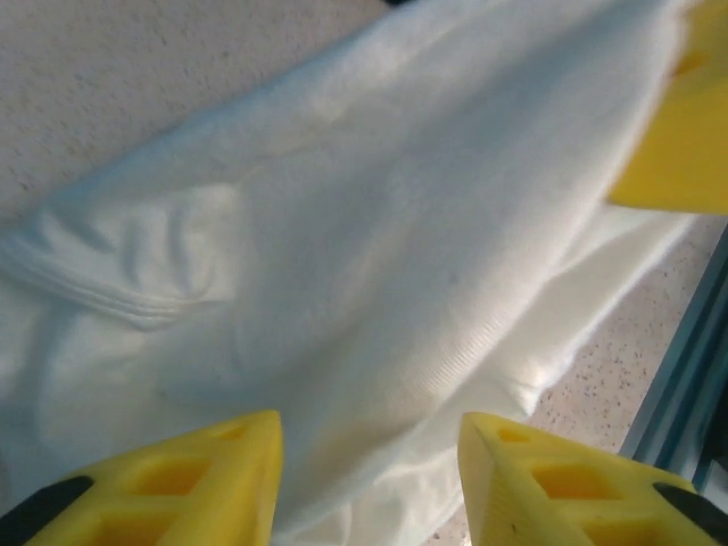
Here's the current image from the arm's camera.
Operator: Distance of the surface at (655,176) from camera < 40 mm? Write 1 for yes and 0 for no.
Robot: 0
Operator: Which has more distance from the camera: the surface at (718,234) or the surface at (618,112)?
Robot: surface at (718,234)
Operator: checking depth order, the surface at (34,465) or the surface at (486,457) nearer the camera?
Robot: surface at (486,457)
